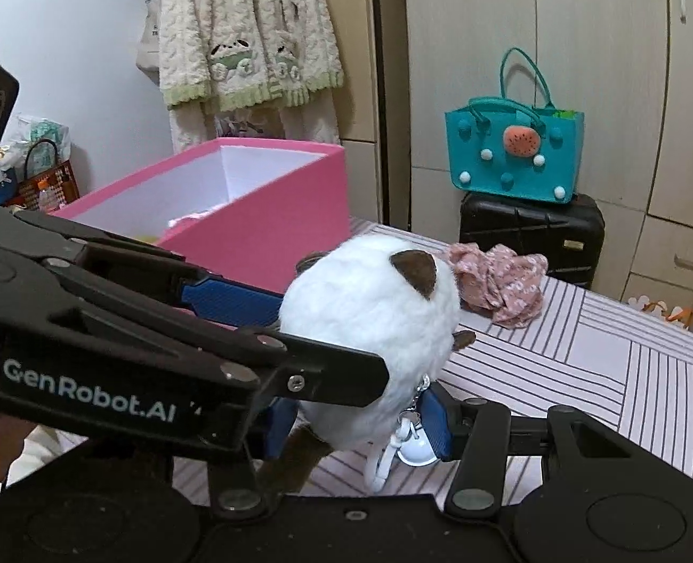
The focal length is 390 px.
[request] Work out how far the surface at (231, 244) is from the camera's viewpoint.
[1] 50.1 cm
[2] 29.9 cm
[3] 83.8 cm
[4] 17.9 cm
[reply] 2
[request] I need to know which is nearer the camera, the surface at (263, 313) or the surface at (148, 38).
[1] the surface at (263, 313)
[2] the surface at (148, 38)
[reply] 1
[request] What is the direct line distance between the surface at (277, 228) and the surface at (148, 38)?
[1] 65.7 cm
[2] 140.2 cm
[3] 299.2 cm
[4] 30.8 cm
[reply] 2
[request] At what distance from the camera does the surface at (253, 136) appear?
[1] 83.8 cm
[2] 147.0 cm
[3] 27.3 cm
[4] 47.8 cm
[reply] 2
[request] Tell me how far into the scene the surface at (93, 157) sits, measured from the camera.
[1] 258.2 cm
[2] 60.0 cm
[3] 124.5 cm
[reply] 3
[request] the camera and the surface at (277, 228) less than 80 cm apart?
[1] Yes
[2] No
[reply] 1
